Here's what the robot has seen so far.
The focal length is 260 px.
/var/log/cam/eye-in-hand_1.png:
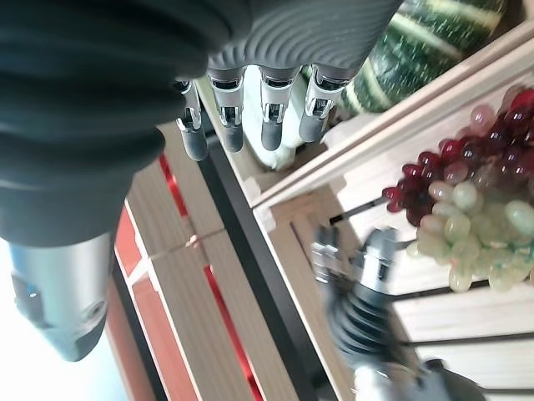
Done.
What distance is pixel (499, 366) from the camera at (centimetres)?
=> ~35.7 cm
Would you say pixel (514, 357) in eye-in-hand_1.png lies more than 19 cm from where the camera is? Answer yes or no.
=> yes
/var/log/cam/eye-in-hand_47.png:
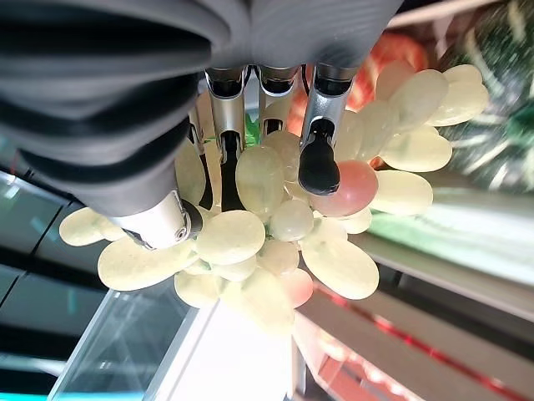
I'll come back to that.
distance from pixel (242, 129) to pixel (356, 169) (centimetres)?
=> ~6.3 cm
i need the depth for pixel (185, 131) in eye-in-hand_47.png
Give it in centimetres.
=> ~6.5 cm
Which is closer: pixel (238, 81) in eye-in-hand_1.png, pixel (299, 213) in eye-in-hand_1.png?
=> pixel (238, 81) in eye-in-hand_1.png
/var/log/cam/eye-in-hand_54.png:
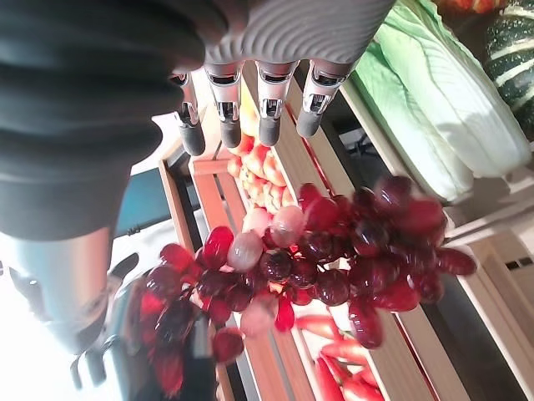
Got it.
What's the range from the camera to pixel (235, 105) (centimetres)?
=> ~14.9 cm
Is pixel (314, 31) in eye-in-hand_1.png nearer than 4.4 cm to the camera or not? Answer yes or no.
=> no
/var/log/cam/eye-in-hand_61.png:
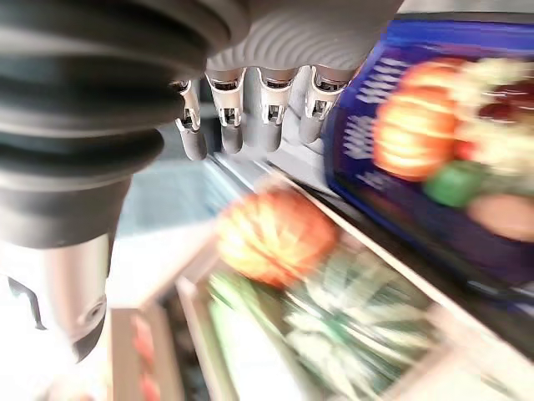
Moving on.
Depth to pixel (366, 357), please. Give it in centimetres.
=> ~36.0 cm
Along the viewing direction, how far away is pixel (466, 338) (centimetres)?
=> ~30.6 cm
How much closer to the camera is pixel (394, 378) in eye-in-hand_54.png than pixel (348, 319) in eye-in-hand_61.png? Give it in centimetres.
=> 7.9 cm
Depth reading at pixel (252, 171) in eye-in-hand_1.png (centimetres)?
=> ~42.3 cm
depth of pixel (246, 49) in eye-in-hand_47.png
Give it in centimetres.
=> ~7.4 cm
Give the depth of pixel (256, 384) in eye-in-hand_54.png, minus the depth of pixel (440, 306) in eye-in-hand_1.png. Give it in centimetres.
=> 18.6 cm
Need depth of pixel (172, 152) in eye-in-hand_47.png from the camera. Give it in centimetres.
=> ~6.1 cm
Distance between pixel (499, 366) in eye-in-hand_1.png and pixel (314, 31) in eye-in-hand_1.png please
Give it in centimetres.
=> ~49.9 cm
